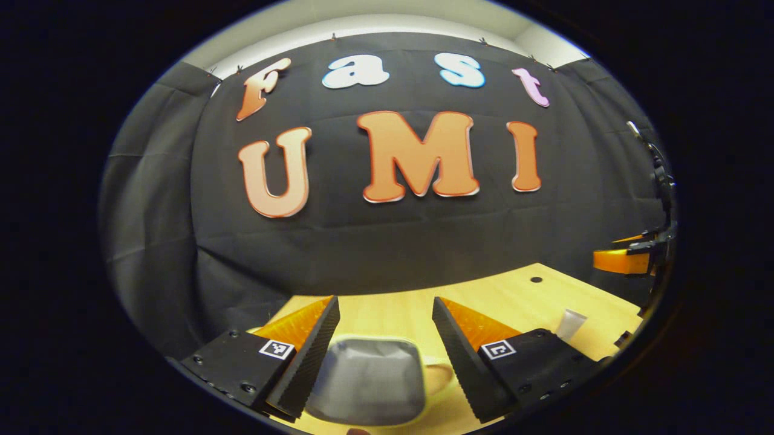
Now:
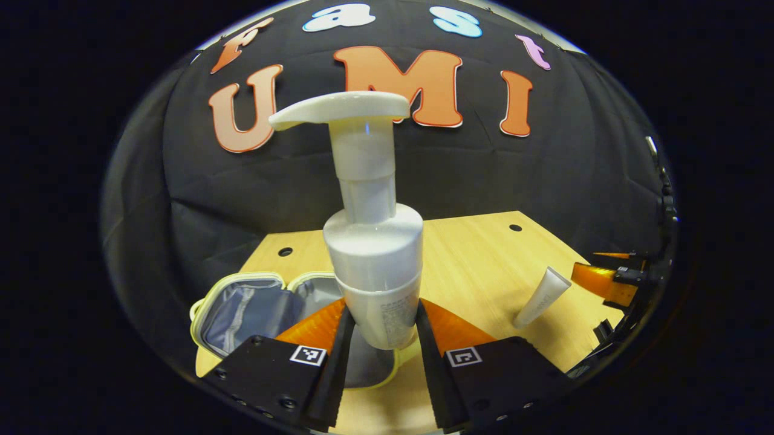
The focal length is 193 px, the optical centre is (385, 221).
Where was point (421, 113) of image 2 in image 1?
[442, 184]
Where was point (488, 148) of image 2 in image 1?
[504, 209]
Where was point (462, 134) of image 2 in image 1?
[480, 200]
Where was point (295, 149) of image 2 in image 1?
[325, 220]
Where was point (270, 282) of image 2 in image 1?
hidden
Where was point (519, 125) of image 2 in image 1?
[529, 180]
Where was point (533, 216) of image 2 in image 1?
[552, 265]
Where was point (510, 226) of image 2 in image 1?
[531, 279]
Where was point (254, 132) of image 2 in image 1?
[287, 198]
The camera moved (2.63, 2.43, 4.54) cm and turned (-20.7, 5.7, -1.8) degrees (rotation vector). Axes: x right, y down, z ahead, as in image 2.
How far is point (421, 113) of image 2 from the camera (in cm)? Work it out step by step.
In image 1: (442, 184)
Lens distortion: too large to triangulate
Depth by eye ≈ 45.3 cm
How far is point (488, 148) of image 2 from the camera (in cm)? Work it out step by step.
In image 1: (504, 209)
Lens distortion: too large to triangulate
Depth by eye ≈ 54.1 cm
